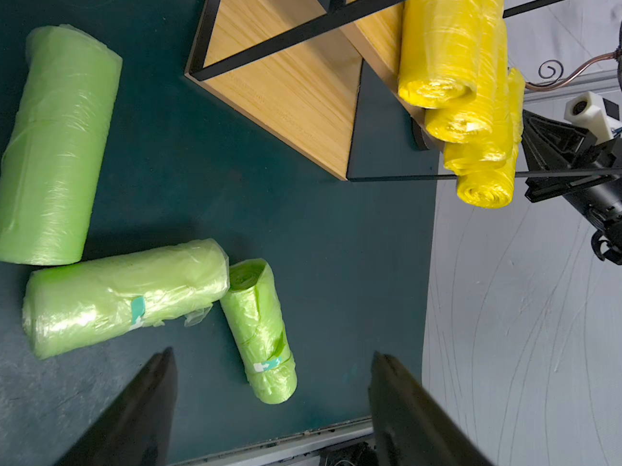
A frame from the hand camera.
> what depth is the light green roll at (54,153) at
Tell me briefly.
19.7 cm or so.
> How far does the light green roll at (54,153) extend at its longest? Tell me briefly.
Looks like 13.8 cm.
